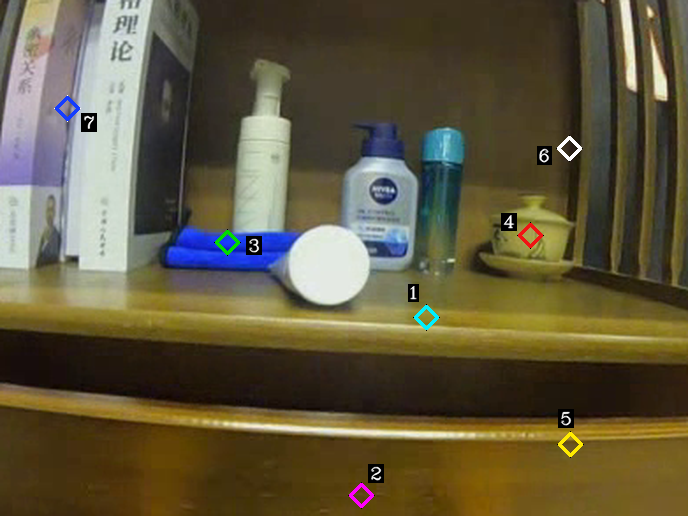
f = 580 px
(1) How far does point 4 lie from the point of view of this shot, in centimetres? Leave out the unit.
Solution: 48.1
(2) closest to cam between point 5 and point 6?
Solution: point 5
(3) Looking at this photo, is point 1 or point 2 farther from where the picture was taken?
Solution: point 1
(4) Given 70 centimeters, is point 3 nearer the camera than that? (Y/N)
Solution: Y
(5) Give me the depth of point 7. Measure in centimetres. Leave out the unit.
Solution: 37.7
